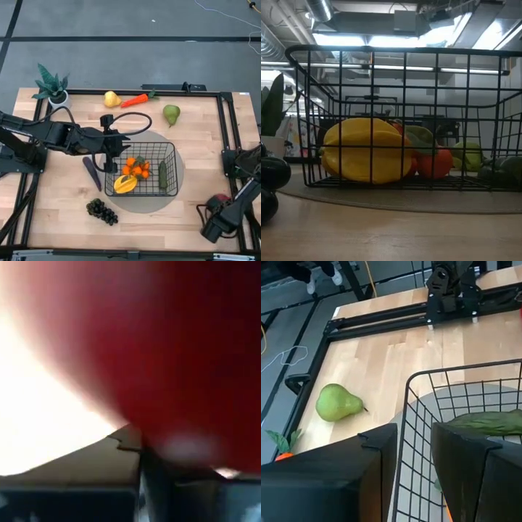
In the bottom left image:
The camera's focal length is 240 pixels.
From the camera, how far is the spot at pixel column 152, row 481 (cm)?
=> It's roughly 7.9cm from the lens.
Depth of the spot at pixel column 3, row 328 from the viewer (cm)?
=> Around 7.4cm.
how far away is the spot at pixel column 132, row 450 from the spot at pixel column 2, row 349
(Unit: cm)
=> 5.5cm or so.
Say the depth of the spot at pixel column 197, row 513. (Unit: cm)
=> The camera is 4.5cm from the spot at pixel column 197, row 513.
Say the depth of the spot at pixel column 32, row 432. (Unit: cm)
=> Close to 10.6cm.
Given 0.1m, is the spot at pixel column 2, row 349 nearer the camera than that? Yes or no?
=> yes
